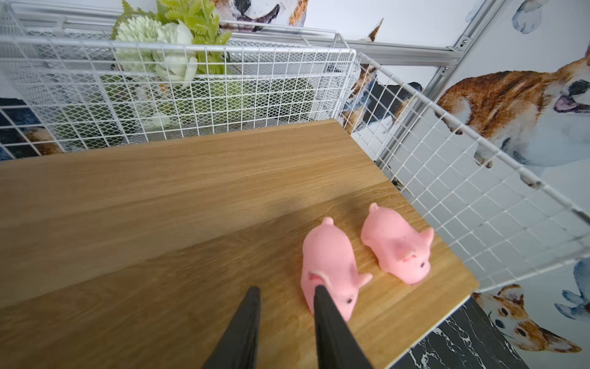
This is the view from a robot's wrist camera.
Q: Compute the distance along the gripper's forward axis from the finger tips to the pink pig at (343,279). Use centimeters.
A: 0.6 cm in the pointing direction.
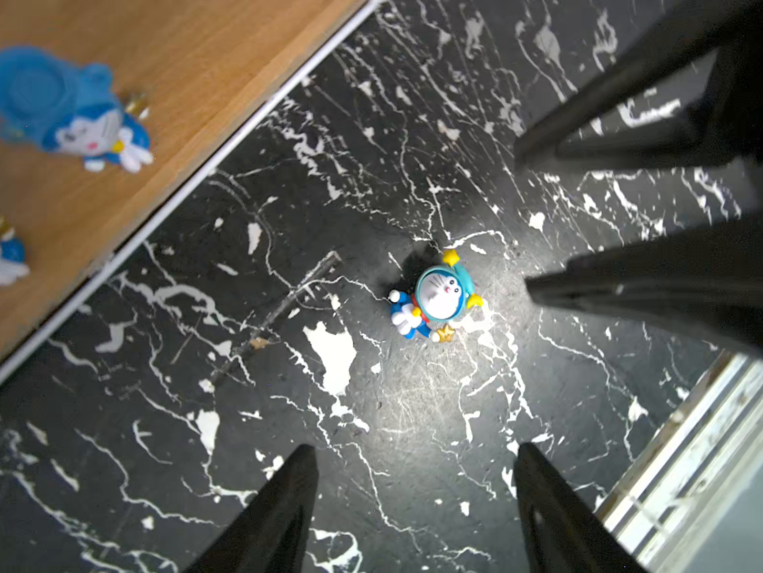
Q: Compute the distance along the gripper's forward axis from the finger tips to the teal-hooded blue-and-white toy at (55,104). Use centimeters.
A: 5.6 cm in the pointing direction.
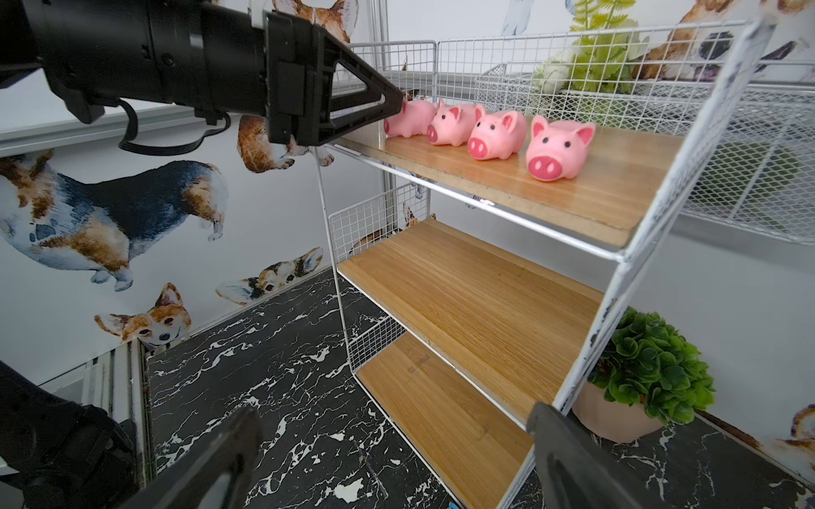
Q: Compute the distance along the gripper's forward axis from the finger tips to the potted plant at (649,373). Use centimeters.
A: 18.3 cm in the pointing direction.
